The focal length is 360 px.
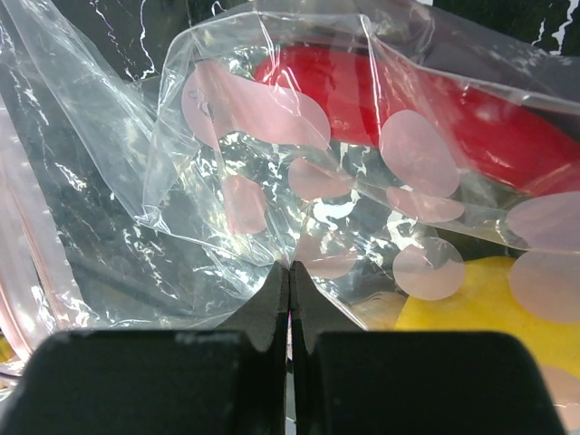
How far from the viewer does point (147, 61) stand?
0.179 metres

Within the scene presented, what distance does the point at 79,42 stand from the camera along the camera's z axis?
0.191 meters

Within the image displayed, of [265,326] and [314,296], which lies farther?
[314,296]

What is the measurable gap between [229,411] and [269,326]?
49 mm

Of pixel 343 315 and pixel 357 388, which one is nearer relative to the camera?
pixel 357 388

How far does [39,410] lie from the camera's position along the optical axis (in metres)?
0.029

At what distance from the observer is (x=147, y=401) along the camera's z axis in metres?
0.030

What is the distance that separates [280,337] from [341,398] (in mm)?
44

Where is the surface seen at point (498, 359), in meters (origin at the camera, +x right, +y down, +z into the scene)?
(0.019, 0.012, 0.032)

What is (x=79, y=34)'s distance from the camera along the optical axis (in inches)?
7.38

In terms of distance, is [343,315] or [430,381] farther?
[343,315]

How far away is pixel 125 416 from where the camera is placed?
0.095 feet

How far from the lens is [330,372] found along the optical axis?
0.031 meters

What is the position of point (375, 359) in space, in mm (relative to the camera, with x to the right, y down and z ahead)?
(7, 12, 32)

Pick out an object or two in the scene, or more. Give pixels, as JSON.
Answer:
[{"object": "pinkish zip strip", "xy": [37, 246]}]

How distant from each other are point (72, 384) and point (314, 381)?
0.077ft

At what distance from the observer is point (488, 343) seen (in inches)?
1.29
